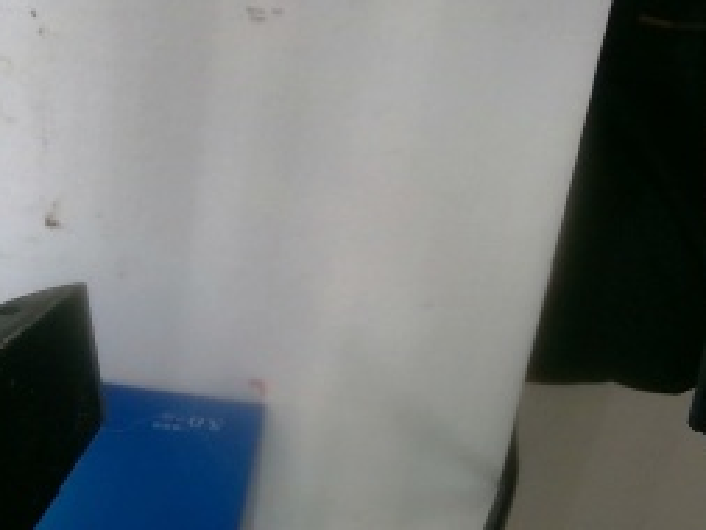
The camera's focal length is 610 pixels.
Question: Is the spot at <489, 380> nearer than 66 cm to the camera or not? Return a boolean.
Answer: true

Question: Is the spot at <403, 341> nearer than 60 cm to the camera or not? Return a boolean.
Answer: true

Question: Is the spot at <701, 246> nearer than 23 cm to the camera or not? Return a boolean.
Answer: false

Question: Is the spot at <450, 523> nearer than 28 cm to the camera or not? Return a boolean.
Answer: false

Question: Is the spot at <523, 274> nearer than 60 cm to the camera or not? Return a boolean.
Answer: true

Question: Is the spot at <241, 472> nearer than 34 cm to the camera or not? Return a boolean.
Answer: true

Question: The spot at <386, 129> — depth? Roughly is fine.
Answer: 30 cm

Question: The spot at <450, 523> from the spot at <403, 341>, distance? Roughly is fine.
Answer: 12 cm

